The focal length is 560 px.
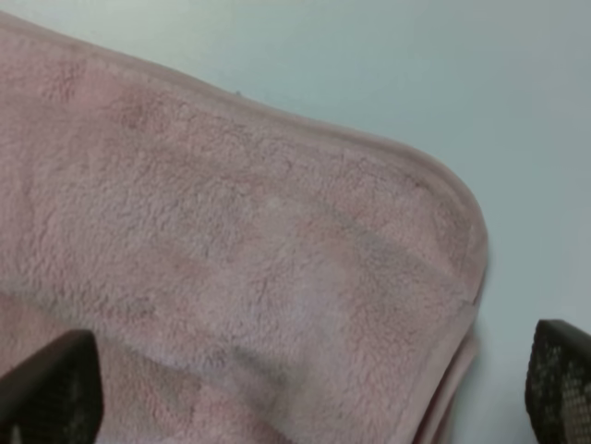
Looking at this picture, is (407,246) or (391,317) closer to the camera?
(391,317)

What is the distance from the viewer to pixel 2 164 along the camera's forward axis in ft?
0.636

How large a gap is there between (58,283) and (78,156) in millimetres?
45

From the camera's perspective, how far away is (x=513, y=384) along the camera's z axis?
24.3cm

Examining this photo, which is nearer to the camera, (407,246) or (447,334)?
(447,334)

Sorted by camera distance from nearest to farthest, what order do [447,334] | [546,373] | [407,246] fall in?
[546,373], [447,334], [407,246]

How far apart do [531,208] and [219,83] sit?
0.139m

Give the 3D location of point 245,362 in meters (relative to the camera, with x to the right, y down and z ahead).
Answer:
(-0.018, 0.048, 0.197)

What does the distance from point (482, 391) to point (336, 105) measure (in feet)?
0.448

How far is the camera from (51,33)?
22.2 centimetres

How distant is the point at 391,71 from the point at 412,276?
85mm

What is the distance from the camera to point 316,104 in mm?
228

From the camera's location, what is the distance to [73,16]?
22.3 centimetres

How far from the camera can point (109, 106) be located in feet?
0.719

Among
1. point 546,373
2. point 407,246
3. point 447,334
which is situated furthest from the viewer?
point 407,246

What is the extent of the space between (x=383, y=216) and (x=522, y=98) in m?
0.074

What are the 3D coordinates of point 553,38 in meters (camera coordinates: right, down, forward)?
(0.103, -0.074, 0.228)

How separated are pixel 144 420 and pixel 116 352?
0.093ft

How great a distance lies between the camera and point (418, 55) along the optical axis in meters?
0.227

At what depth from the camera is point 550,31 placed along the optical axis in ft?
0.748

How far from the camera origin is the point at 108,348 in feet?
0.716

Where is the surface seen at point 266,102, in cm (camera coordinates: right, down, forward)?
(-1.3, -4.9, 22.8)

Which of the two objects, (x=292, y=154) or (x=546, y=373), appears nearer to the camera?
(x=546, y=373)
